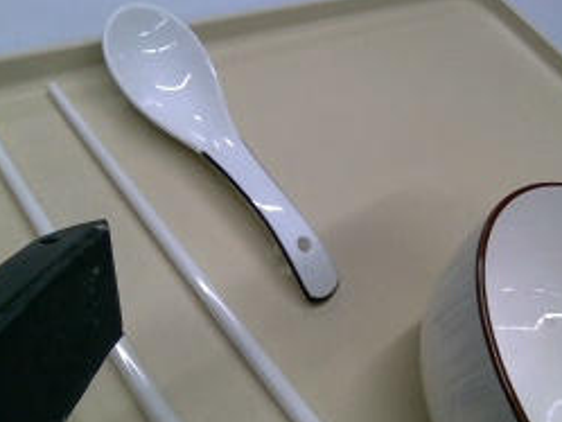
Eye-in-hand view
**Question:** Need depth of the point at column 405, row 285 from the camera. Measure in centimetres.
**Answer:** About 19.5 cm.

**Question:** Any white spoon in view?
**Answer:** yes

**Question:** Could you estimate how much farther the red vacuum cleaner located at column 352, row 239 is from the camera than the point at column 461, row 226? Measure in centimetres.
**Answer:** This image doesn't seem to have a red vacuum cleaner in it.

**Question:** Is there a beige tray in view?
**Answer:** yes

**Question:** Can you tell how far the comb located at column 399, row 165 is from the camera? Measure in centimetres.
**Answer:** I can't spot any comb.

